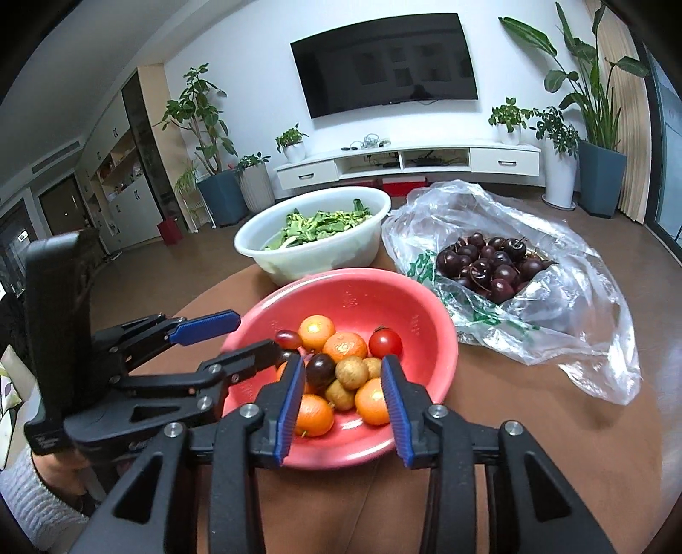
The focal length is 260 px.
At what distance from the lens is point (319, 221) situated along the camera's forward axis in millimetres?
382

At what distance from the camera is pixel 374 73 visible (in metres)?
1.45

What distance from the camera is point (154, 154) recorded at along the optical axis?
7.093ft

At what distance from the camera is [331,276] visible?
0.28 metres

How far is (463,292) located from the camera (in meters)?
0.22

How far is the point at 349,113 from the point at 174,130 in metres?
2.02

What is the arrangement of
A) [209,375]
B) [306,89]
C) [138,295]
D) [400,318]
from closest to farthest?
[209,375] → [400,318] → [306,89] → [138,295]

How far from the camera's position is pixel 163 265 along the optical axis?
7.131 feet

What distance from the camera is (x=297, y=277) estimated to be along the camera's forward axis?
0.33 metres

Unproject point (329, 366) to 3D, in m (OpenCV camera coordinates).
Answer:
(-0.010, 0.055, 0.200)

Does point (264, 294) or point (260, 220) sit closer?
point (264, 294)

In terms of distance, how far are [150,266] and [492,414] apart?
308.6 centimetres

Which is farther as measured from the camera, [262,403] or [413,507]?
[413,507]

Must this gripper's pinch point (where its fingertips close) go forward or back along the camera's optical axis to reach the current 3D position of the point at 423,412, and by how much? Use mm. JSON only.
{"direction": "back", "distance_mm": 49}

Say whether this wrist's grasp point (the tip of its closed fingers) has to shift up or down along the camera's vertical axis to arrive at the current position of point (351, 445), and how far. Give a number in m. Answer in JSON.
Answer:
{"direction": "down", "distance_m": 0.048}

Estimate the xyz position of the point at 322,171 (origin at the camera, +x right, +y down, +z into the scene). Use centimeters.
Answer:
(-15.5, -98.1, 189.2)

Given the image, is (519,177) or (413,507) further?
(519,177)

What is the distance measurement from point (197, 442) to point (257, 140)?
102.83 inches

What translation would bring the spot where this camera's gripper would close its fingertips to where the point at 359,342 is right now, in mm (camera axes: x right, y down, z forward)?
(14, 4, 96)

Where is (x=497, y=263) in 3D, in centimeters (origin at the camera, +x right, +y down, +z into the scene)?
(17.6, -3.7, 25.9)

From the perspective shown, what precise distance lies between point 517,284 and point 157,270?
108.35 inches

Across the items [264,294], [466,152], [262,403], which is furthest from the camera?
[466,152]

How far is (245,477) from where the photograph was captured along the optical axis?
51 millimetres

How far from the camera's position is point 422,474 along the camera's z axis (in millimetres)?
151

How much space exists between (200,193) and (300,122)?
1219 mm

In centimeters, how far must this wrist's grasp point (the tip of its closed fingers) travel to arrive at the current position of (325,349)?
10.3

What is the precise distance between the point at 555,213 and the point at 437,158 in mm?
996
